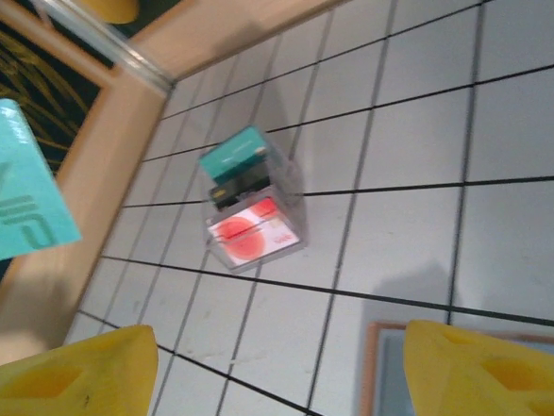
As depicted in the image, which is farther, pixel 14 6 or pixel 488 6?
pixel 14 6

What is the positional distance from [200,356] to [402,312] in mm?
231

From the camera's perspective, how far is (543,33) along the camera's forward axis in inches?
12.24

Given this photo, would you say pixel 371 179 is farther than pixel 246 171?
No

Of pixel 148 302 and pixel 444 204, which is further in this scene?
pixel 148 302

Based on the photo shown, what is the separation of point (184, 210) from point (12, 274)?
1.173 feet

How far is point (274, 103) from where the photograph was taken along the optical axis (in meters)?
0.53

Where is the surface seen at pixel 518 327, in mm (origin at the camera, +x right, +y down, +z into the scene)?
(154, 76, 238)

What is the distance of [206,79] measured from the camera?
71.2 cm

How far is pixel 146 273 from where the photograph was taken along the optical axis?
21.77 inches

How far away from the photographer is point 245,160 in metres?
0.41

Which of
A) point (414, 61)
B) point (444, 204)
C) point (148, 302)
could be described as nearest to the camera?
point (444, 204)

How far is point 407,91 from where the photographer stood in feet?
1.24

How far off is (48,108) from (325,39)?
1.762 feet

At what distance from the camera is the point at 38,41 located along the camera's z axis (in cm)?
68.5

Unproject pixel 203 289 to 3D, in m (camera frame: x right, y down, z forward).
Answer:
(-0.090, 0.099, 0.452)

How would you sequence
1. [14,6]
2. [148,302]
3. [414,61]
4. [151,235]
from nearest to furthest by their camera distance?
[414,61], [148,302], [151,235], [14,6]

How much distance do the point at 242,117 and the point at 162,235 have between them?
217mm

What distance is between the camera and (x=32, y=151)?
18.1 cm

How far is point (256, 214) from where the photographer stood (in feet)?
1.23

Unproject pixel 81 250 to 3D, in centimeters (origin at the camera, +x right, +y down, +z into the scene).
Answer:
(-38.9, 8.5, 73.1)

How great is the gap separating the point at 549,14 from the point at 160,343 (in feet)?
1.71

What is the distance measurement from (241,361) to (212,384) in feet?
0.14
